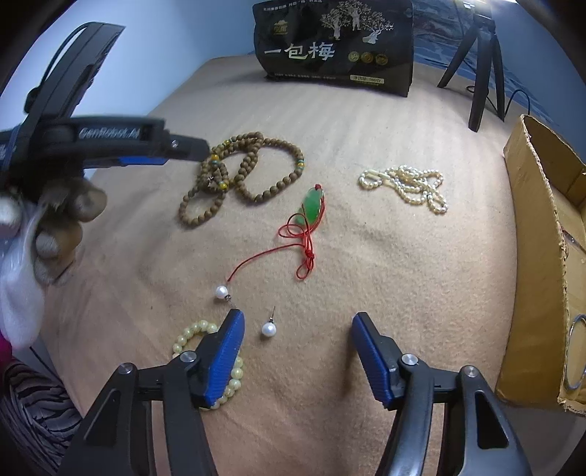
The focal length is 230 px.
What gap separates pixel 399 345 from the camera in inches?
4.48

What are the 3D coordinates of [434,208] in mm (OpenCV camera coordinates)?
(106, -35, 144)

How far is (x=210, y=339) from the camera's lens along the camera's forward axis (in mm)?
88

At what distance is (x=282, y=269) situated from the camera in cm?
14.7

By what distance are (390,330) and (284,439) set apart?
93 mm

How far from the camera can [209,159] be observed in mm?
206

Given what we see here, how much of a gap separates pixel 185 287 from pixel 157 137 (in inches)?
4.31

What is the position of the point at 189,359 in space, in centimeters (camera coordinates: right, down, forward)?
(-3.9, 3.9, 7.1)

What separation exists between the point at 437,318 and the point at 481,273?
0.05 metres

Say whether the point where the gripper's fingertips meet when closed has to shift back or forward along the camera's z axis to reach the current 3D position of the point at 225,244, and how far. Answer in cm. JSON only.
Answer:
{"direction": "forward", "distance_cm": 3.5}

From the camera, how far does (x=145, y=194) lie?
0.709 ft

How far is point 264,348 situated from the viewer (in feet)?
0.42

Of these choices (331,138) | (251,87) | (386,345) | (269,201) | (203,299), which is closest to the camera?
(386,345)

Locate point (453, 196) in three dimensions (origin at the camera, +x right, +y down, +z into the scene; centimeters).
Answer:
(13.0, -4.8, 14.7)

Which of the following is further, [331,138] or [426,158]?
[331,138]

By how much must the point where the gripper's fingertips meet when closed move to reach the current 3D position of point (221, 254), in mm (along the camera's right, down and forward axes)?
(-55, -37, 32)

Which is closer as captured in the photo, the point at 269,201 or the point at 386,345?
the point at 386,345

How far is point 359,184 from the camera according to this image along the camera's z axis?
166mm

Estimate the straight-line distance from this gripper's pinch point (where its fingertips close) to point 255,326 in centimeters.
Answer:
2.8

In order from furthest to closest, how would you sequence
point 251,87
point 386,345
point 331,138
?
point 251,87
point 331,138
point 386,345

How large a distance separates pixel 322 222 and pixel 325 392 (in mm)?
111

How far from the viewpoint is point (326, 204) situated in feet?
0.53

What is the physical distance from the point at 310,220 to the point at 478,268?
0.13 m

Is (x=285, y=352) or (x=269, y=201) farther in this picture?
(x=269, y=201)

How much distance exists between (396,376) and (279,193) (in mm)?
151

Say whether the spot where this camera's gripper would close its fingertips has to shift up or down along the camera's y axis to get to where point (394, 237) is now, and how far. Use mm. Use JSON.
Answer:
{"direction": "up", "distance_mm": 48}

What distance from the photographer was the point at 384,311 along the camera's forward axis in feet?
0.41
